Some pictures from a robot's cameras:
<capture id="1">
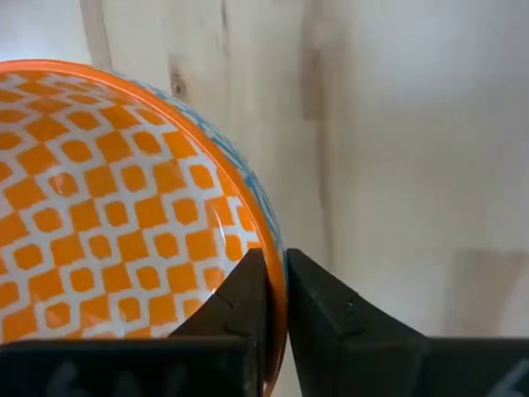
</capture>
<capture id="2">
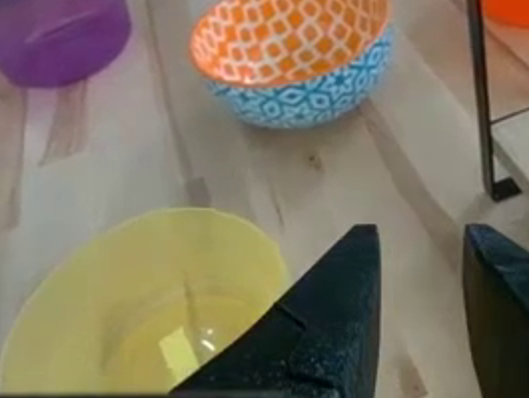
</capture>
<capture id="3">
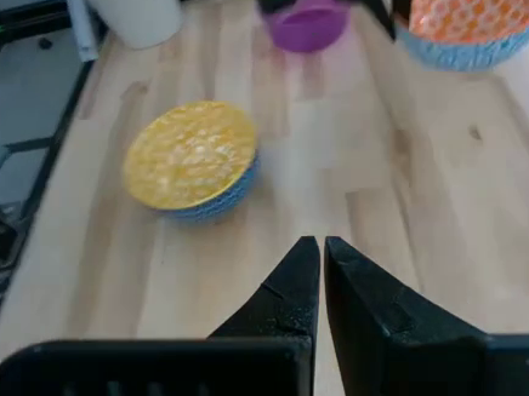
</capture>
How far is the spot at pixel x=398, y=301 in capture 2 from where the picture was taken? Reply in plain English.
Somewhere near 0.293m.
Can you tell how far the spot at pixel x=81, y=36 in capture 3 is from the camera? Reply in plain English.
Maybe 0.581m.
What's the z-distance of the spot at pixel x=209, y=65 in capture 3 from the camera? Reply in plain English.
Depth: 0.512m.
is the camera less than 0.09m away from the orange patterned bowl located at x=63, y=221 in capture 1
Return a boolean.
False
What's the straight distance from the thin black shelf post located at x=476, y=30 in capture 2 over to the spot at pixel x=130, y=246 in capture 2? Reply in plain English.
About 0.188m apart.
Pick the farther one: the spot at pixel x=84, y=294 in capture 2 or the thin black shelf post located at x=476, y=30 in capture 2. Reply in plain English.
It would be the spot at pixel x=84, y=294 in capture 2.
